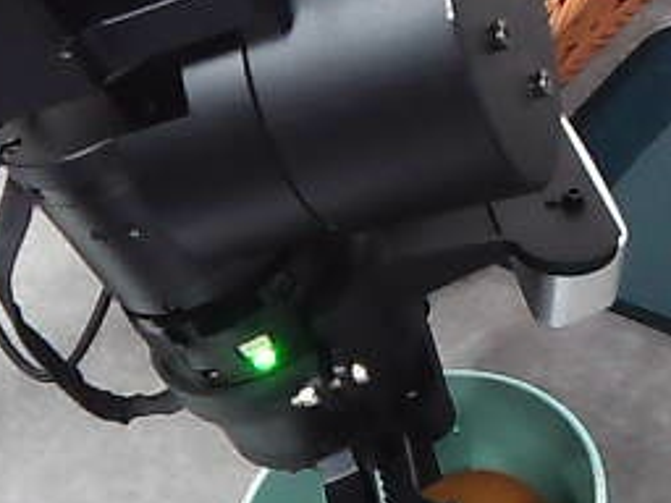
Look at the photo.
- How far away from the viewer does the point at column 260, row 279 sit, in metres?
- Roughly 0.272 metres.
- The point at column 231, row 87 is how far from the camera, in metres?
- I'd say 0.231 metres.
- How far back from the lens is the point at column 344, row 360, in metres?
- The depth is 0.292 metres.
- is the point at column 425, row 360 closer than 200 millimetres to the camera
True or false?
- false
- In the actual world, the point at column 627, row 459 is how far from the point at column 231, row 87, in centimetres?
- Around 24.4 centimetres.
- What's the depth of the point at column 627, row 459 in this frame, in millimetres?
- Depth: 413 millimetres.
